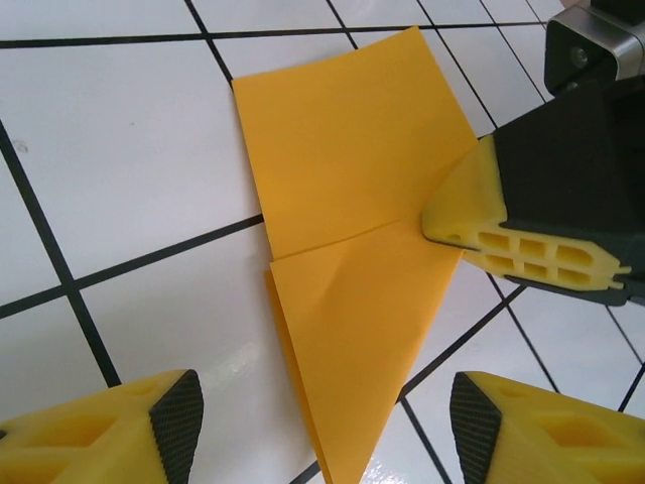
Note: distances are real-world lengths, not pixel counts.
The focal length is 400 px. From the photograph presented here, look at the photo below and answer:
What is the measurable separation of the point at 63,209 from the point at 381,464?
160 mm

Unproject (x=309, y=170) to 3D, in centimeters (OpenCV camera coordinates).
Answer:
(-0.5, -3.5, 19.2)

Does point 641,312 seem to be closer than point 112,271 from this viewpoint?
No

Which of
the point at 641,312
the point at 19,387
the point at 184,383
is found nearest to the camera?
the point at 184,383

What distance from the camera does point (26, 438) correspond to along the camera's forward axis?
63 mm

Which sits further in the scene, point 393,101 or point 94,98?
point 393,101

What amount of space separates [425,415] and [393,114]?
14.9 cm

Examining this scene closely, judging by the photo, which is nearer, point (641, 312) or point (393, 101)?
point (393, 101)

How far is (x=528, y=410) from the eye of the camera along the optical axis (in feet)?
0.231

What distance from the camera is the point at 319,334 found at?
155 millimetres

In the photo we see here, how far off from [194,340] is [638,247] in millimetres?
143

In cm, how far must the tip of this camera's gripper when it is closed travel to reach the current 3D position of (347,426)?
6.3

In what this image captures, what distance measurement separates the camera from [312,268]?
0.166 meters

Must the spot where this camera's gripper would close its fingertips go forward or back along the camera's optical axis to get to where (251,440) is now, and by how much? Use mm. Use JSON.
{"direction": "forward", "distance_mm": 52}

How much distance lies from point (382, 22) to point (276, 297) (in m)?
0.224

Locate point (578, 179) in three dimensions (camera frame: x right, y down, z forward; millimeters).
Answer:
(74, -19, 114)

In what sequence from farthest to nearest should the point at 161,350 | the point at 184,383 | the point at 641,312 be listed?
the point at 641,312
the point at 161,350
the point at 184,383

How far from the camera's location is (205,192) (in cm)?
17.2

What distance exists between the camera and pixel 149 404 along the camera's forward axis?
0.073m

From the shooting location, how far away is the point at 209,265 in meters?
0.161

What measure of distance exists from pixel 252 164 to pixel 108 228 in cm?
6.9

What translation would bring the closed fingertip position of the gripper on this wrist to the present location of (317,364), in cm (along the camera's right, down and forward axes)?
(-0.2, 1.1, 5.8)

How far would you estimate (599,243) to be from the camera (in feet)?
0.362

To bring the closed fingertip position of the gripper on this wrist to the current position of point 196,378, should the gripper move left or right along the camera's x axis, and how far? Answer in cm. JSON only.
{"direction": "left", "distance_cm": 3.0}

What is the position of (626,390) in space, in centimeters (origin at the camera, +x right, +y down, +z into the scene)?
(20.6, 9.9, 26.6)

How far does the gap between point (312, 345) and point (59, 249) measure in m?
0.097

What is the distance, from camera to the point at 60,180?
0.146 metres
